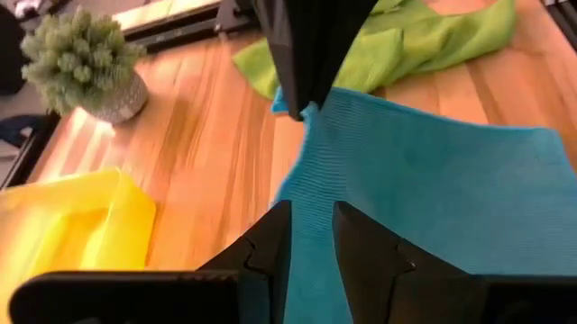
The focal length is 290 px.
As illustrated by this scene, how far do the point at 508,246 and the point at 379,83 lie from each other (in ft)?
0.626

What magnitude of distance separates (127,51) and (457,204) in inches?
16.67

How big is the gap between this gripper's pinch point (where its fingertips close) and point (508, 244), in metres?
0.193

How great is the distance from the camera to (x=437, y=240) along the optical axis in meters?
0.230

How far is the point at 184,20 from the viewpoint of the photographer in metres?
0.515

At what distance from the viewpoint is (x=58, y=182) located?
0.323m

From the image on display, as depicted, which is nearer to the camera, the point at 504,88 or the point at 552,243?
the point at 552,243

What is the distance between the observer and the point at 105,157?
0.418 metres

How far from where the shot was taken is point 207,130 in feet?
1.260

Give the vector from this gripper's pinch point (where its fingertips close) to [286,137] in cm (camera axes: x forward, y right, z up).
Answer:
(23.2, -1.6, 5.1)

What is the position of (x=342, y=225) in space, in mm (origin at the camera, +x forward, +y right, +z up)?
(90, 16, -19)

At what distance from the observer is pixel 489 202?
0.235 metres

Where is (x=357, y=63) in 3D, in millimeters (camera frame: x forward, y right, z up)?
(320, 73, 112)

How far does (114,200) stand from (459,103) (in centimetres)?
35.6

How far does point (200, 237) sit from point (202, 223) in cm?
1.5

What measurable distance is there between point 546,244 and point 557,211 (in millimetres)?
28

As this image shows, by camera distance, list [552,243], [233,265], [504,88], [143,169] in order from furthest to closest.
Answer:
[143,169], [504,88], [552,243], [233,265]

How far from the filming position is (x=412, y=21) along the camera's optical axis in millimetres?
350

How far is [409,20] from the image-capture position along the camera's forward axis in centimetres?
35.3

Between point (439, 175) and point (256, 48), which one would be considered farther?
point (256, 48)

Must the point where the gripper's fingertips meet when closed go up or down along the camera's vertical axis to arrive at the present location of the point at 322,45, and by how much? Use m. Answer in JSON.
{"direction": "up", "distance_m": 0.069}

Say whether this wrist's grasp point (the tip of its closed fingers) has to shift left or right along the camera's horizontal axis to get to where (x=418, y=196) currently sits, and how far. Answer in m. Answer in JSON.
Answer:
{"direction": "right", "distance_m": 0.098}

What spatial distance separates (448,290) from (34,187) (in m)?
0.432

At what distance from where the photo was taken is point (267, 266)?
0.198 ft

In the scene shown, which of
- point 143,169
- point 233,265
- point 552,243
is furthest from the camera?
point 143,169

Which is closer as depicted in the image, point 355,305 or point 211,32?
point 355,305

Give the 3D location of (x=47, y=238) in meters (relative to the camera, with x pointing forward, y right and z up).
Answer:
(0.362, -0.306, -0.093)
